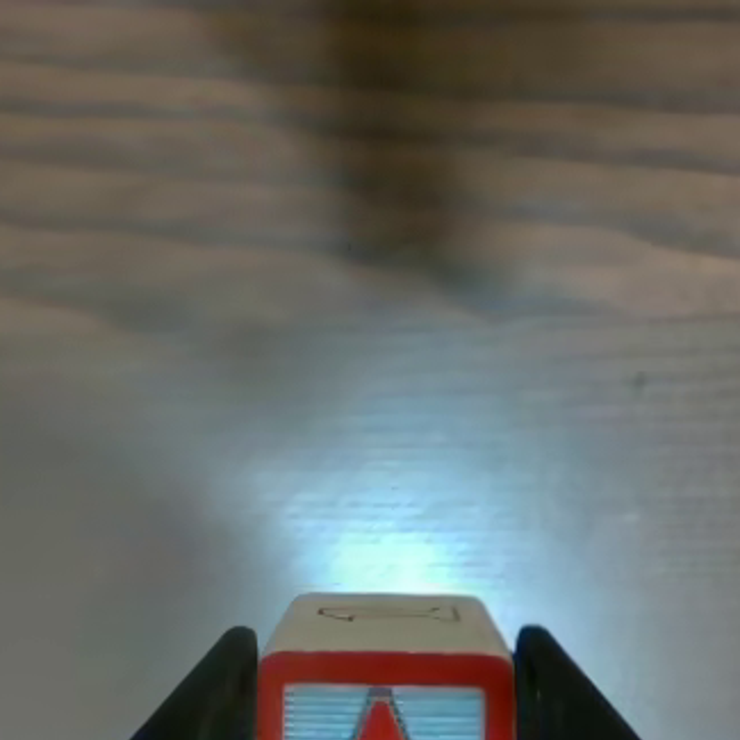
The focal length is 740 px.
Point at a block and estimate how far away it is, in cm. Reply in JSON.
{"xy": [383, 706], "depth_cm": 7.7}
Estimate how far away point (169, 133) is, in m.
0.160
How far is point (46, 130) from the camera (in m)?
0.161
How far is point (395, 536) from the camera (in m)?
0.193
